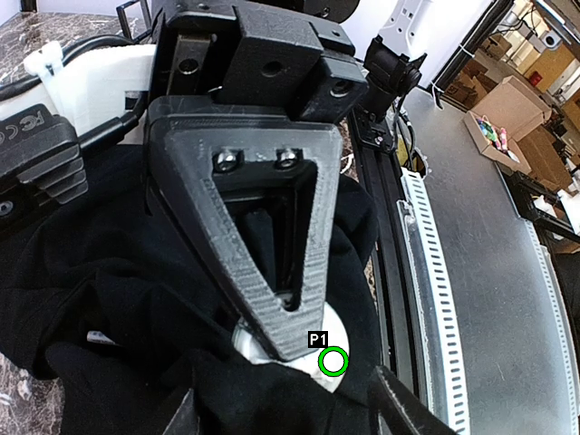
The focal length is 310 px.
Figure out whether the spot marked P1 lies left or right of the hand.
Right
